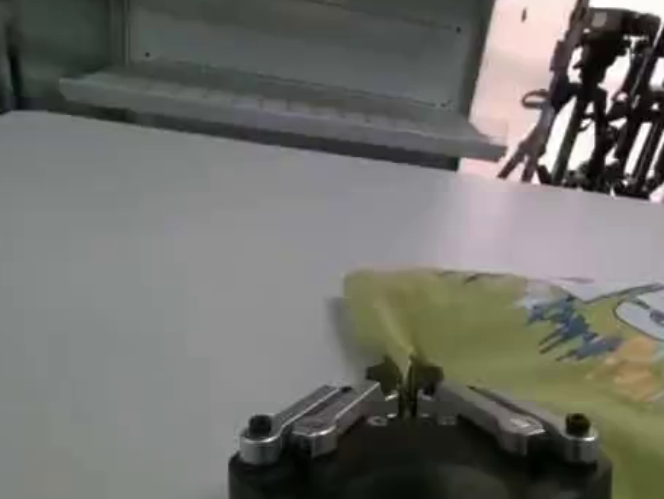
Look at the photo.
**Question:** How far into the scene is point x=195, y=469, counting from the camera? Give it in cm. Digits only.
**Answer:** 17.2

**Question:** what depth is point x=624, y=95 at
Give it in cm. Digits only.
**Answer:** 103.0

**Question:** How far away from the viewer does point x=177, y=466 sit? Give it in cm. Digits only.
**Answer:** 17.2

**Question:** Is it point x=227, y=208 or point x=439, y=89 that's farther from the camera?
**Answer:** point x=439, y=89

